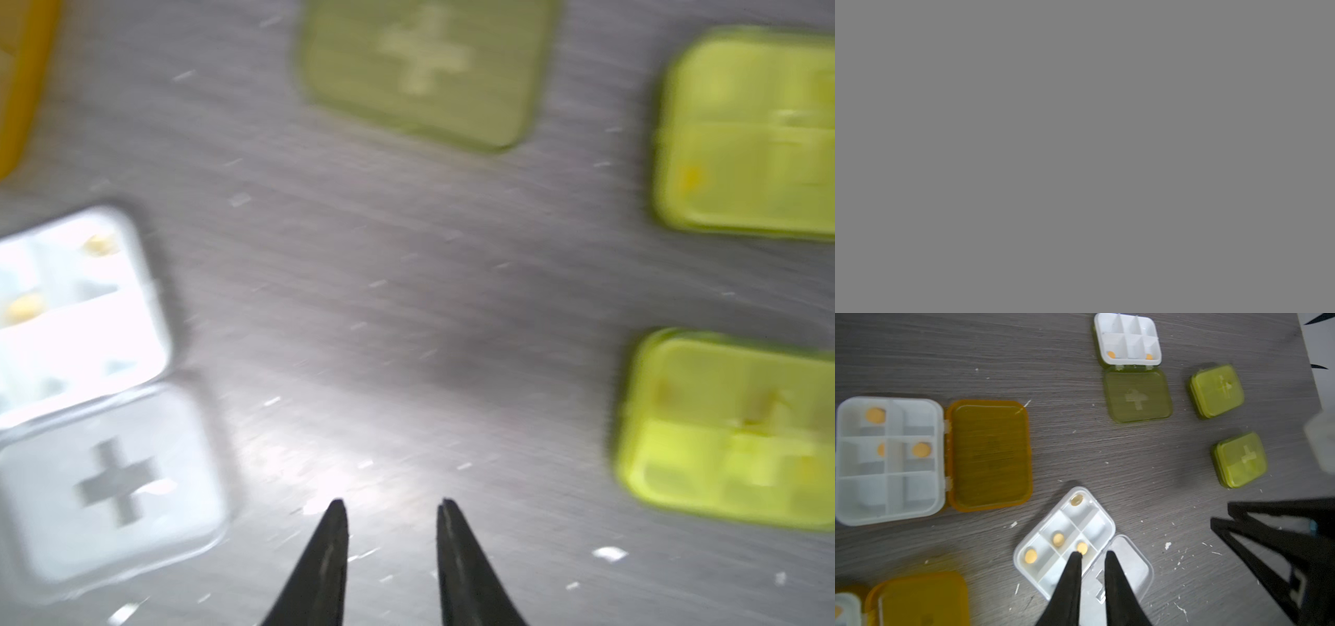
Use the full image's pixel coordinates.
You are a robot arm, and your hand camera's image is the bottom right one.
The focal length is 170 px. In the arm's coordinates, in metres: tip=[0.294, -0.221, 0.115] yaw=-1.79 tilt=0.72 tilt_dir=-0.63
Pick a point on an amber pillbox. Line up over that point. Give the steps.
Amber pillbox: pixel (889, 459)
Spot straight below the gripper: (1058, 531)
Error right in the image ≈ -0.137 m
Error up in the image ≈ 0.061 m
Image right, in the arm's axes = (cos(yaw), sin(yaw)) = (cos(-1.79), sin(-1.79)) = (-0.217, -0.976)
Image up, in the arm's axes = (-sin(yaw), cos(yaw)) = (0.976, -0.217)
Move = error right × image right + error up × image up = -0.137 × (-0.217, -0.976) + 0.061 × (0.976, -0.217) = (0.089, 0.120) m
New position = tip + move = (0.294, -0.221) + (0.089, 0.120) = (0.383, -0.101) m
Distance to move = √(0.089² + 0.120²) = 0.149 m
Lined up already (within 0.02 m)? 0.149 ≥ 0.02, so no
